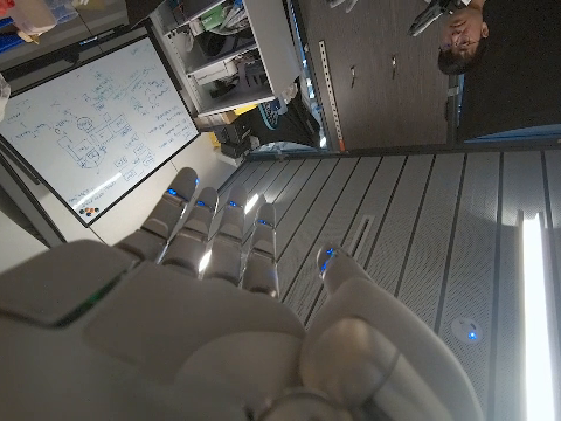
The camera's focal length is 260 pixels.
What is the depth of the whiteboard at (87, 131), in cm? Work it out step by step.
Physical size ≈ 111.2 cm
Opposite edges: (35, 175), (165, 68)
Apparent size = √((165 − 35)² + (175 − 68)²) = 168 px
Distance = focal length × physical size / apparent size = 260 × 111.2 / 168 = 172.1 cm
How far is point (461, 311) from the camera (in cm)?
124.3
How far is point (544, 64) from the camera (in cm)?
137.0
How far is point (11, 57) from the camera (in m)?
1.401
